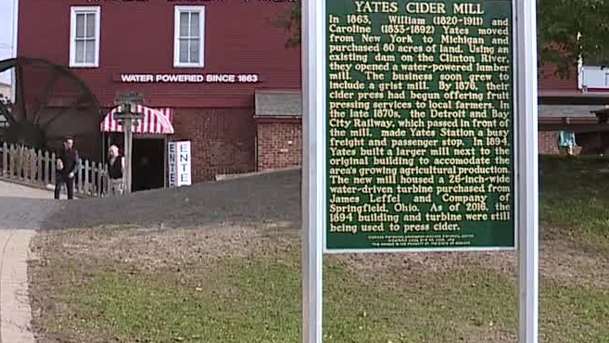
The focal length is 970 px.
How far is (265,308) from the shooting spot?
7.35 metres

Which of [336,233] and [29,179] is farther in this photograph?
[29,179]

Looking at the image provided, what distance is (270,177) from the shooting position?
14698mm

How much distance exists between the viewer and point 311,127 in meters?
5.13

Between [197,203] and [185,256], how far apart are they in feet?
10.2

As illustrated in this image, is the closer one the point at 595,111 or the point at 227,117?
the point at 595,111

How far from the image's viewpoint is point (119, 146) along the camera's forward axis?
24.5 m

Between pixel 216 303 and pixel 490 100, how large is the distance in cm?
300

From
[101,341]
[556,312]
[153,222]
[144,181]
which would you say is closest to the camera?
[101,341]

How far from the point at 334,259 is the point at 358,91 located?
156 inches

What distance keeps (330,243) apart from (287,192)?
24.3 ft

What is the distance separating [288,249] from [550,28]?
3.57 m

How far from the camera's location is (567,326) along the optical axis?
7273 mm

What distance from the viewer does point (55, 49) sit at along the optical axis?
24.2 meters

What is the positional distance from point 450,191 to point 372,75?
30.1 inches

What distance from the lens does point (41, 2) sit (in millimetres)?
24106

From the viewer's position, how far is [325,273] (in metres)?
8.55

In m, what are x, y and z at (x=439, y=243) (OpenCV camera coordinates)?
(0.73, 0.39, 5.33)

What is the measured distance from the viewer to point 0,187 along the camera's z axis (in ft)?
66.4

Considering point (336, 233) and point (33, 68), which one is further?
point (33, 68)

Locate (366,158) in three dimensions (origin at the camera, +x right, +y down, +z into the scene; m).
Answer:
(0.33, -0.07, 5.27)

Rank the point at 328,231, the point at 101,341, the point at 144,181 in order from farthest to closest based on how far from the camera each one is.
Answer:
the point at 144,181, the point at 101,341, the point at 328,231

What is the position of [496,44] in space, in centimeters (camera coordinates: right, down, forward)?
(106, -71, 540)
